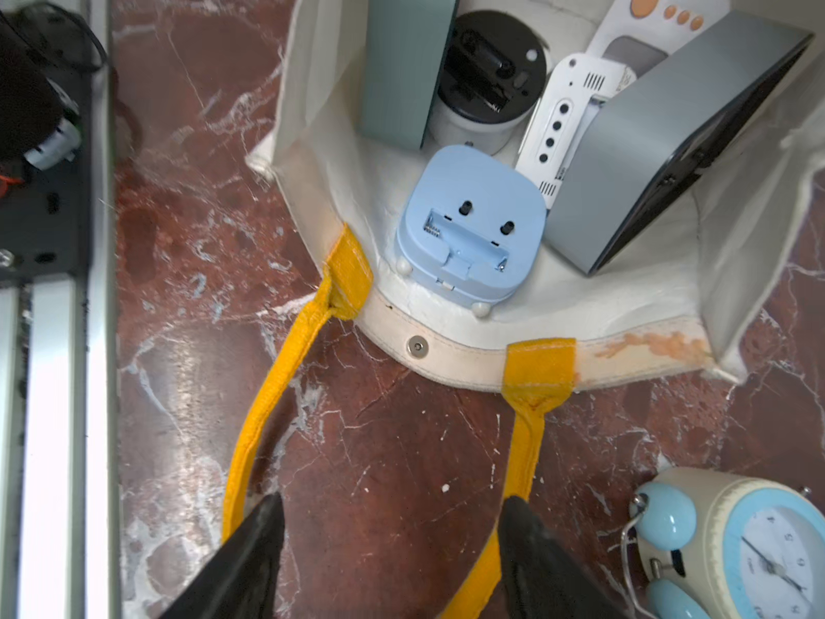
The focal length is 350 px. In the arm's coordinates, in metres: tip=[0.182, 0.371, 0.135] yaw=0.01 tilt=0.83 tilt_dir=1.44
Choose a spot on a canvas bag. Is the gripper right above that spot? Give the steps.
Canvas bag: at (467, 358)
Spot straight below the gripper: (361, 477)
Offset right in the image ≈ 0.067 m
Offset up in the image ≈ 0.068 m
Image right, in the arm's axes = (cos(yaw), sin(yaw)) = (cos(0.01), sin(0.01)) = (1.000, 0.010)
Image up, in the arm's axes = (-sin(yaw), cos(yaw)) = (-0.010, 1.000)
Move = offset right × image right + offset up × image up = 0.067 × (1.000, 0.010) + 0.068 × (-0.010, 1.000) = (0.066, 0.069) m
Goal = tip + move = (0.182, 0.371) + (0.066, 0.069) = (0.248, 0.440) m
Length of the move = √(0.066² + 0.069²) = 0.095 m
Lined up (within 0.02 m)? 0.095 ≥ 0.02, so no
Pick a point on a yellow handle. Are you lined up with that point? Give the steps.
Yellow handle: at (270, 390)
Spot straight below the gripper: (361, 477)
Offset right in the image ≈ -0.052 m
Offset up in the image ≈ 0.042 m
Image right, in the arm's axes = (cos(yaw), sin(yaw)) = (cos(0.01), sin(0.01)) = (1.000, 0.010)
Image up, in the arm's axes = (-sin(yaw), cos(yaw)) = (-0.010, 1.000)
Move = offset right × image right + offset up × image up = -0.052 × (1.000, 0.010) + 0.042 × (-0.010, 1.000) = (-0.052, 0.041) m
Goal = tip + move = (0.182, 0.371) + (-0.052, 0.041) = (0.130, 0.412) m
Length of the move = √((-0.052)² + 0.041²) = 0.066 m
Lined up (within 0.02 m)? 0.066 ≥ 0.02, so no
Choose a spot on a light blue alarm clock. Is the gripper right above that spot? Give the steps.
Light blue alarm clock: at (471, 235)
Spot straight below the gripper: (361, 477)
Offset right in the image ≈ 0.062 m
Offset up in the image ≈ 0.134 m
Image right, in the arm's axes = (cos(yaw), sin(yaw)) = (cos(0.01), sin(0.01)) = (1.000, 0.010)
Image up, in the arm's axes = (-sin(yaw), cos(yaw)) = (-0.010, 1.000)
Move = offset right × image right + offset up × image up = 0.062 × (1.000, 0.010) + 0.134 × (-0.010, 1.000) = (0.061, 0.135) m
Goal = tip + move = (0.182, 0.371) + (0.061, 0.135) = (0.243, 0.506) m
Length of the move = √(0.061² + 0.135²) = 0.148 m
Lined up (within 0.02 m)? 0.148 ≥ 0.02, so no
